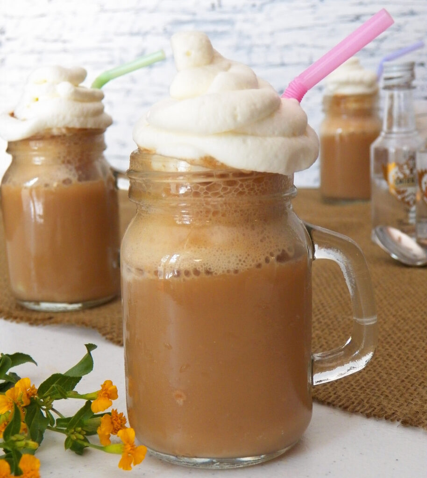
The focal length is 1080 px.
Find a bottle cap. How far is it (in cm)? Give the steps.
Pixel: (398, 73)
Edge pixels: (382, 78), (414, 69)
Apparent size = √((414 − 382)² + (78 − 69)²) = 33 px
Physical size ≈ 1.9 cm
Depth = focal length × physical size / apparent size = 1080 × 1.9 / 33 = 62.2 cm
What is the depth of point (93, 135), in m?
0.55
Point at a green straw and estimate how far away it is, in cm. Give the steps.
Pixel: (128, 67)
Edge pixels: (92, 84), (163, 52)
Apparent size = √((163 − 92)² + (84 − 52)²) = 78 px
Physical size ≈ 4.0 cm
Depth = focal length × physical size / apparent size = 1080 × 4.0 / 78 = 55.4 cm
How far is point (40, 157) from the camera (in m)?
0.54
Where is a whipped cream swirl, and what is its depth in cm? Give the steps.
Pixel: (225, 116)
Edge pixels: (170, 93), (317, 153)
Apparent size = √((317 − 170)² + (153 − 93)²) = 159 px
Physical size ≈ 5.5 cm
Depth = focal length × physical size / apparent size = 1080 × 5.5 / 159 = 37.4 cm
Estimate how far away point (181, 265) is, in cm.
38.2
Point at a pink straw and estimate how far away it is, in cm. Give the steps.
Pixel: (339, 55)
Edge pixels: (281, 97), (389, 15)
Apparent size = √((389 − 281)² + (97 − 15)²) = 136 px
Physical size ≈ 4.9 cm
Depth = focal length × physical size / apparent size = 1080 × 4.9 / 136 = 38.9 cm
